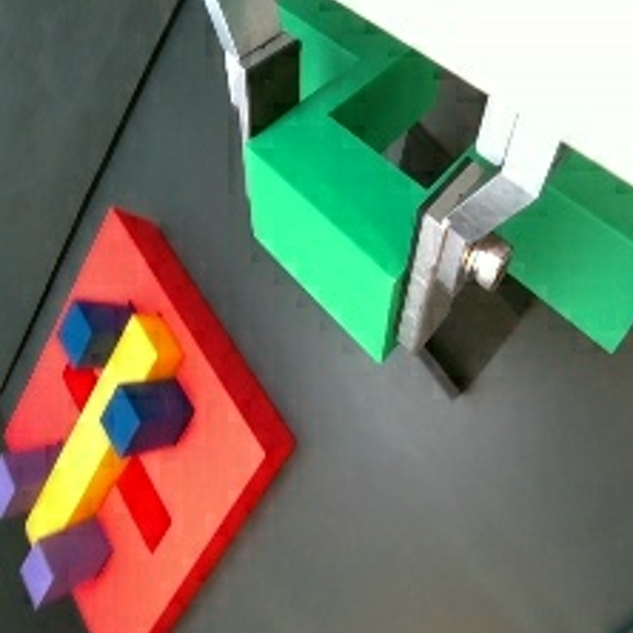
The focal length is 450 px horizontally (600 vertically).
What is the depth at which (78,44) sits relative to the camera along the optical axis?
1.453ft

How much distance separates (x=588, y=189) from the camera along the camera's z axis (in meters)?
0.145

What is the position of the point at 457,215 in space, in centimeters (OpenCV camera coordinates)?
(3.4, -1.9, 11.0)

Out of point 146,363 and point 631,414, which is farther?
point 146,363

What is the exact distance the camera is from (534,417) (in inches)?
12.16

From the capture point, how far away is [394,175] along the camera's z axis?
148mm

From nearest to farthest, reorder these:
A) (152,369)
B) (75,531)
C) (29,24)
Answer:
(152,369), (75,531), (29,24)

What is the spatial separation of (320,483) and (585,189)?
278 millimetres

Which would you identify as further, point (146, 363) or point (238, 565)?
point (238, 565)

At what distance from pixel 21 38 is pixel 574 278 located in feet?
1.649

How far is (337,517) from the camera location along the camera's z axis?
365 mm

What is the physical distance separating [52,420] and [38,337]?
0.136 metres

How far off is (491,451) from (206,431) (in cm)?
21.8

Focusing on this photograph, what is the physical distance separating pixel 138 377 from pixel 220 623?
0.636ft

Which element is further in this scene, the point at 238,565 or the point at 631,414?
the point at 238,565

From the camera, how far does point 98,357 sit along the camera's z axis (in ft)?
1.171

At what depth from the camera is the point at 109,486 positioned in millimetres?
399

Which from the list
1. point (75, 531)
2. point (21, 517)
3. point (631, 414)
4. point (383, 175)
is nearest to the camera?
point (383, 175)

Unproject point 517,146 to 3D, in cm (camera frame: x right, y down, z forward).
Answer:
(4.4, -2.8, 9.7)

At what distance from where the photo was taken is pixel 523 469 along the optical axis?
310 millimetres

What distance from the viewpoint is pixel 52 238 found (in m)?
0.501

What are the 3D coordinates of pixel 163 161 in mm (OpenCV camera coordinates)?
(-157, -120, 460)

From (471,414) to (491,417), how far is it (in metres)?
0.014
